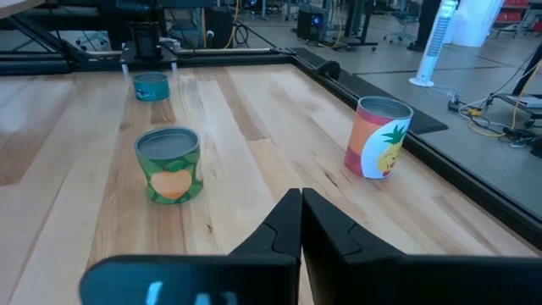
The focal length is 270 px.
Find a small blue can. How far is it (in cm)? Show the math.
Position in the image: (151, 87)
Endpoints: (134, 89), (168, 83)
Size in pixels = sqrt((168 - 134)**2 + (89 - 83)**2) = 35 px
True size ~ 6.2 cm
Depth = focal length * true size / size in pixels = 270 * 6.2 / 35 = 47.8 cm
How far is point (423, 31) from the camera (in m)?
4.45
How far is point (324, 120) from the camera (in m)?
0.48
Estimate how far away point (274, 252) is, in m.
0.06
